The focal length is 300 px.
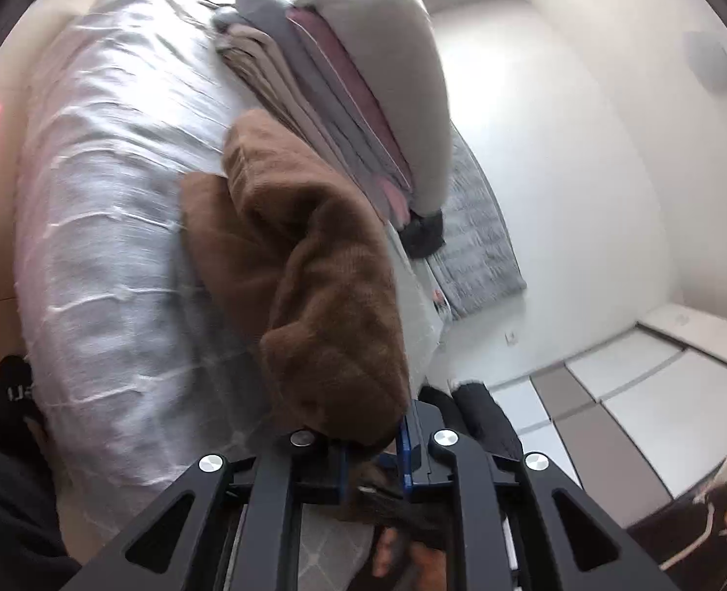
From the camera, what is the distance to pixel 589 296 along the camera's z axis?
183.4 centimetres

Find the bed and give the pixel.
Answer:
(102, 229)

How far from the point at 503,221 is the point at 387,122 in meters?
1.55

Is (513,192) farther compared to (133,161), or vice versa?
(513,192)

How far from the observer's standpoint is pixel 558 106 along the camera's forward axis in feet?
5.65

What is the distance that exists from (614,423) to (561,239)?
1367 millimetres

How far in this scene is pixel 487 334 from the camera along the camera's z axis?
211.7 centimetres

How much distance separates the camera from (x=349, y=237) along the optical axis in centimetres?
8.7

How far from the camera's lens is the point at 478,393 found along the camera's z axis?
80.8 centimetres

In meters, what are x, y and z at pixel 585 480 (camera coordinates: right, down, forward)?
(0.911, 0.743, 0.816)

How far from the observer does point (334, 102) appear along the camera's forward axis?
0.63 meters

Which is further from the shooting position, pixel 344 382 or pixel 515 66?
pixel 515 66

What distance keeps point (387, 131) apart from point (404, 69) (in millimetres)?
195

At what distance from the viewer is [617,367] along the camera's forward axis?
144.4 centimetres

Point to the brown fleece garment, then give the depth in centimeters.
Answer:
(318, 277), 8.5 centimeters

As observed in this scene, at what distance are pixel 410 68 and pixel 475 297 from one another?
5.409 ft

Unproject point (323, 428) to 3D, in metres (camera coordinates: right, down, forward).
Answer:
(-0.011, 0.037, 0.079)

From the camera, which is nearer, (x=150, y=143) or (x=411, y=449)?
(x=411, y=449)

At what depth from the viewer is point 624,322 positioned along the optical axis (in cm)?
174.3
